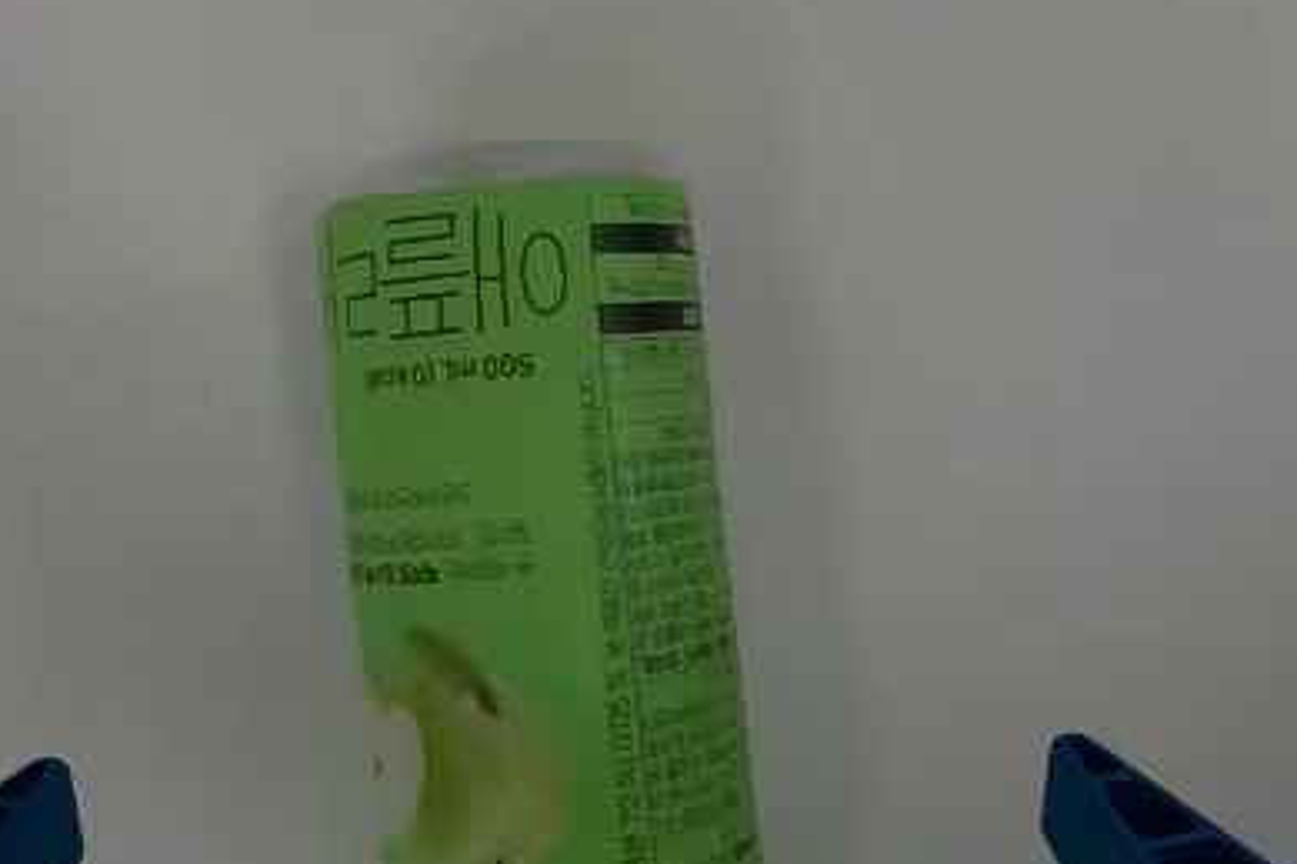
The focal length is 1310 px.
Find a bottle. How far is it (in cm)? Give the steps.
Pixel: (541, 582)
Edge pixels: (387, 833), (752, 794)
Size in pixels = sqrt((752 - 387)^2 + (833 - 794)^2) = 367 px
Real size: about 5.8 cm
Distance = focal length * real size / size in pixels = 1310 * 5.8 / 367 = 20.7 cm
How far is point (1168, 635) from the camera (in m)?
0.25
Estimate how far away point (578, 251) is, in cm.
19.5
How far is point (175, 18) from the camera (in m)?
0.26
